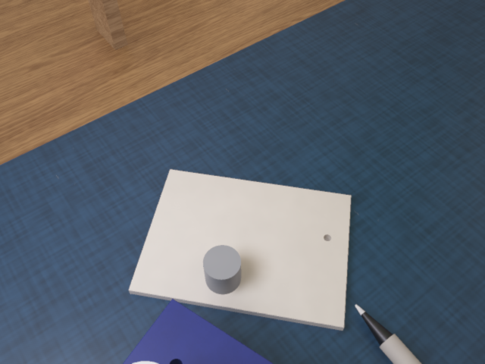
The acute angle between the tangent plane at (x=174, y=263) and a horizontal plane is 0 deg.
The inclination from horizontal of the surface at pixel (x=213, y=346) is 0 deg.
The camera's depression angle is 54 deg.
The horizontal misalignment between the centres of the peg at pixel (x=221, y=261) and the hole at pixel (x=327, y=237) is 11cm.
